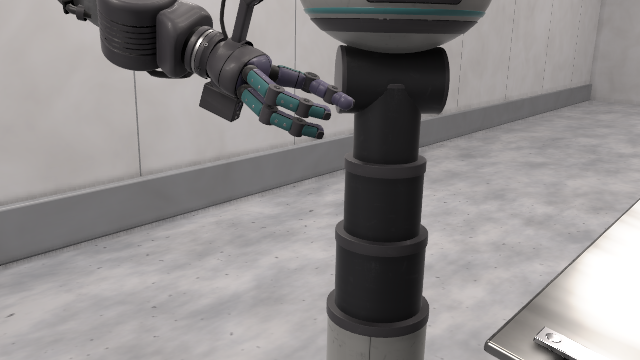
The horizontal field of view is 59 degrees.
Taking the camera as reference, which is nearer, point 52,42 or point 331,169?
point 52,42

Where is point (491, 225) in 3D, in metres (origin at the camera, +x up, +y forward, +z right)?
(-0.242, 3.016, 0.913)

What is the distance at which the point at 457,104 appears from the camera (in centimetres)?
542.0

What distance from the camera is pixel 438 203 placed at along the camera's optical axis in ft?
11.08

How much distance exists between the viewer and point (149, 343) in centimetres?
183.5

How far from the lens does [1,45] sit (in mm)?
2270

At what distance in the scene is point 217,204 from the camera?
10.660ft

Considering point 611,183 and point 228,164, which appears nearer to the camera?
point 228,164

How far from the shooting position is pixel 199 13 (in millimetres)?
436

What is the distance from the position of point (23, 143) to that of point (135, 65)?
7.381 feet

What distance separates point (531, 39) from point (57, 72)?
5563 mm

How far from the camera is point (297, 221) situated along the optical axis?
3.01 metres

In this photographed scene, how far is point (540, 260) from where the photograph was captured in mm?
2569

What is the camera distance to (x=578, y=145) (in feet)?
17.06

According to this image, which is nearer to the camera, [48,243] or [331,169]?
[48,243]

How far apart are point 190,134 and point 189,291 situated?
112.1cm

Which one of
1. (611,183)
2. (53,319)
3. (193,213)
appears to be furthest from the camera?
(611,183)

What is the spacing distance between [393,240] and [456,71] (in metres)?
4.79

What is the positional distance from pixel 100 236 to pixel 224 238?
0.59 meters

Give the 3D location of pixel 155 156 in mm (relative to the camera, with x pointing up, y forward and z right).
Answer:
(121, 2923, -849)

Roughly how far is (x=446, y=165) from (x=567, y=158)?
1.12m

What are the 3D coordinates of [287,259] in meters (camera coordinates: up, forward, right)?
(-0.354, 2.519, -0.145)

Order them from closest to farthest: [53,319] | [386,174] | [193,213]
[386,174]
[53,319]
[193,213]
